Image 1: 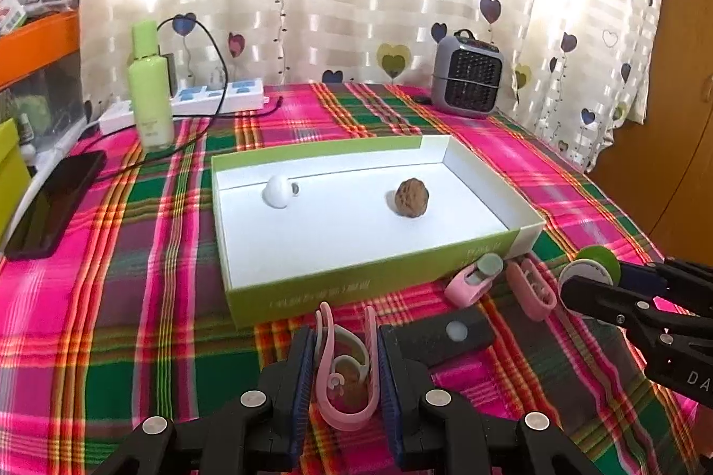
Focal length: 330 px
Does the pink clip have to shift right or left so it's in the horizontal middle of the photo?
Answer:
Left
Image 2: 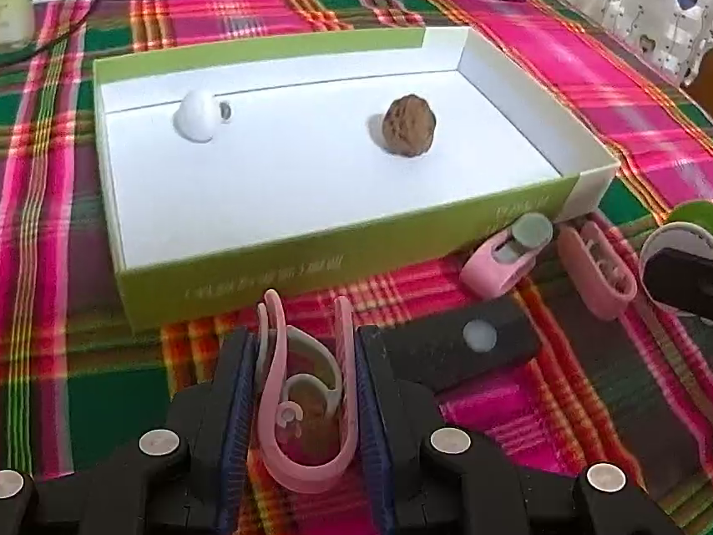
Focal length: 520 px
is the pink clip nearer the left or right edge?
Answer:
Right
